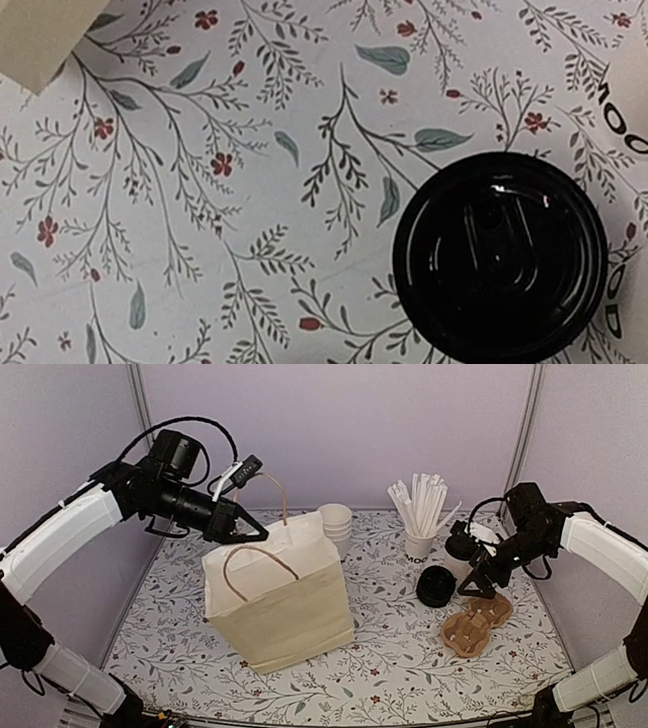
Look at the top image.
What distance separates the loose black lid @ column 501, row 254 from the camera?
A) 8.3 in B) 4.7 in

A) 8.3 in

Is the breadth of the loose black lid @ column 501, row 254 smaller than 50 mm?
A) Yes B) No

B) No

